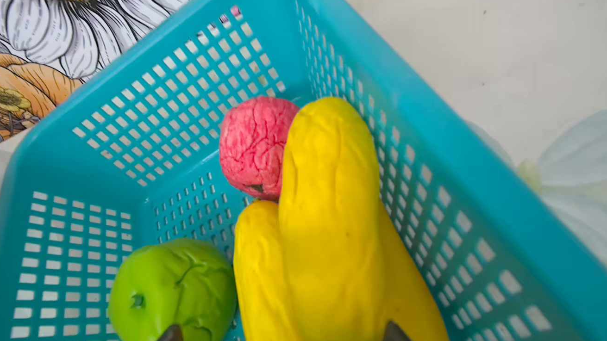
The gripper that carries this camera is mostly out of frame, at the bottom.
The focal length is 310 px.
Q1. How far to go forward till I'm level with the teal basket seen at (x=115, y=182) in centimeters?
A1. 19 cm

Q2. Relative to my fingertips, how far to the side is the pink-red bumpy ball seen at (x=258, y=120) in centimeters?
A2. 2 cm left

Q3. aim check on the long yellow fruit seen at (x=412, y=307), tolerance 3 cm
True or false?
A3. false

Q4. Which way should you move, and how far in each direction, so you point directly at the yellow oblong fruit seen at (x=328, y=207) in centimeters?
A4. 2 cm right and 2 cm up

Q5. Which way is the teal basket from the gripper, left or right?
A5. left

Q6. Along the gripper's pointing direction, would the yellow oblong fruit seen at (x=328, y=207) lie beyond a 8.7 cm advance? True or false?
A6. false

